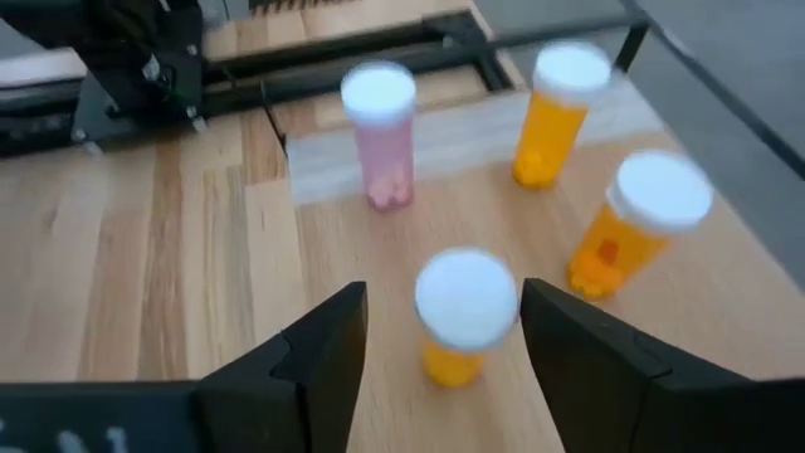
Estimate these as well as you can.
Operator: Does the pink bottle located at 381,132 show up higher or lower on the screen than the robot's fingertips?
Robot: Higher
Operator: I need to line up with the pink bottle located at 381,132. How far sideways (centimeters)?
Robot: 2.1 cm to the left
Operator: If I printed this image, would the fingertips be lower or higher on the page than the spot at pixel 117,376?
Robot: Higher
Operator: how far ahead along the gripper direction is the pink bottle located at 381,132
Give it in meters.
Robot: Approx. 0.053 m
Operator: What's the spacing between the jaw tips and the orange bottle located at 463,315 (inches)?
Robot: Approx. 0.4 in
